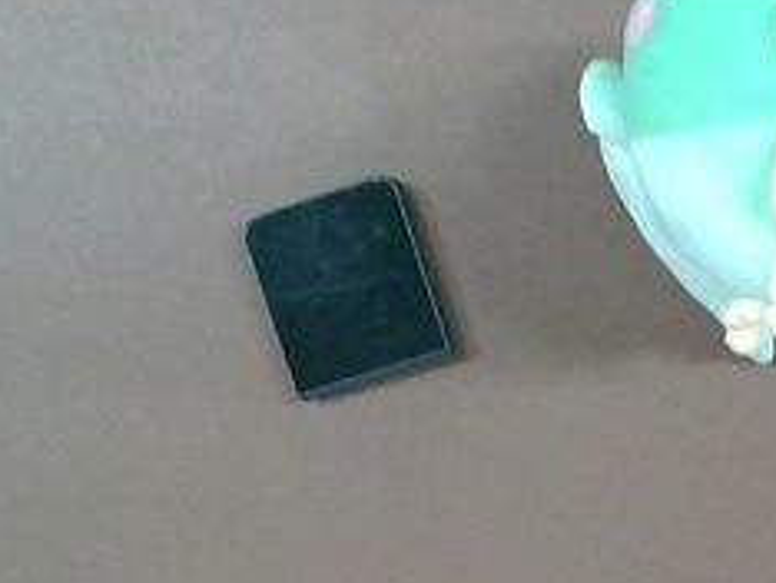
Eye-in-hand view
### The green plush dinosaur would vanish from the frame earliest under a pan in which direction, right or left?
Left

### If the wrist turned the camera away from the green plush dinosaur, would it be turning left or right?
Left

